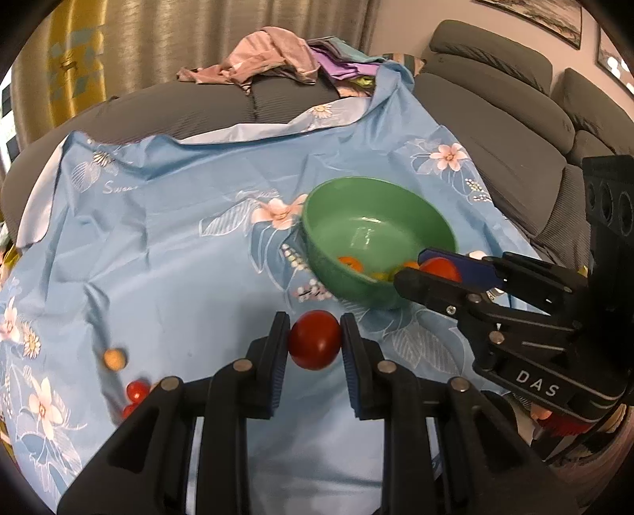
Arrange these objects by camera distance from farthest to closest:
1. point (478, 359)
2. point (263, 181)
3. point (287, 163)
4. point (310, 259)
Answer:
point (287, 163) → point (263, 181) → point (310, 259) → point (478, 359)

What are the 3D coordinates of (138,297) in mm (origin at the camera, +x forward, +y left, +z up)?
(254, 236, -51)

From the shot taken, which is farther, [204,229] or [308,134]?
[308,134]

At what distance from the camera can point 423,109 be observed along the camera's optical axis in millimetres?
631

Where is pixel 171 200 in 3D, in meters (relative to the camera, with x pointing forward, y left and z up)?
(0.385, 0.273, 0.109)

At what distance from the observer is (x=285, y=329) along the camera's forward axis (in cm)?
10.6

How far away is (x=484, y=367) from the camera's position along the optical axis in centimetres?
6.9

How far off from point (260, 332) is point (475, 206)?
22.47 inches

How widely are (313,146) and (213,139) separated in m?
0.25

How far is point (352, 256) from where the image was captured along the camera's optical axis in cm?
34.4

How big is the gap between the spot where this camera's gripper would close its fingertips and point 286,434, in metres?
0.14

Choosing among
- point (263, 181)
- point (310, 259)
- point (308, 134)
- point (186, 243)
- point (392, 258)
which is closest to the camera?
point (310, 259)

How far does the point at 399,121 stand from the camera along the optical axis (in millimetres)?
655

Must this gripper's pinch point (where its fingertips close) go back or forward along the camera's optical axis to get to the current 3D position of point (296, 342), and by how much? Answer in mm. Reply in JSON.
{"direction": "back", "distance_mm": 25}

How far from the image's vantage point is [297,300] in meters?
0.27

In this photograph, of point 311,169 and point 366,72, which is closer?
point 311,169

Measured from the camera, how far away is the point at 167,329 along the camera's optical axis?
0.24 metres

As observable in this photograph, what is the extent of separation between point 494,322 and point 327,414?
176mm

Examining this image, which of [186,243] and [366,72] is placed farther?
[366,72]

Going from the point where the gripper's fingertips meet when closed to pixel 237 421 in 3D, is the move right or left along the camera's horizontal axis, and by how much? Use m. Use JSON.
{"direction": "left", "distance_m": 0.021}

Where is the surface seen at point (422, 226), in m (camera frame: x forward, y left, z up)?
(0.350, -0.161, 0.051)

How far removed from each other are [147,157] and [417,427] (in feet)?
1.90

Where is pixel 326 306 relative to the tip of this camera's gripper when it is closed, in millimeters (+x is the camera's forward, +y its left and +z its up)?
(123, -9, -15)

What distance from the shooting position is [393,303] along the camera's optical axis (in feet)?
0.84

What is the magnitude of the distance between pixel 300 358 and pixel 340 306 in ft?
0.50

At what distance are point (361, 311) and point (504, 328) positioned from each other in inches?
8.38

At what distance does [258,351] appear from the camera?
0.288 ft
